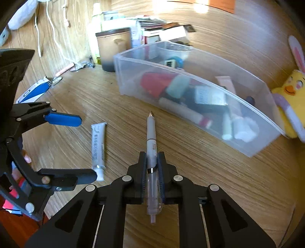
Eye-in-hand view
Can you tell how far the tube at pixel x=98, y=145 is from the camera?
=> 13.1 cm.
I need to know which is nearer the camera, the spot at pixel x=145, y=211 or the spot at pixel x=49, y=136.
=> The spot at pixel x=145, y=211.
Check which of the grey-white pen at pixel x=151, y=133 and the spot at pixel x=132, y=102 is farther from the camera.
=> The spot at pixel x=132, y=102.
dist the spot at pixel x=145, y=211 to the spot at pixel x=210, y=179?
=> 8.2 cm.
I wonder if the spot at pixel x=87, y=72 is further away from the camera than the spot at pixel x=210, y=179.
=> Yes.
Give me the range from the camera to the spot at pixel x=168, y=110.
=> 17.5 cm.
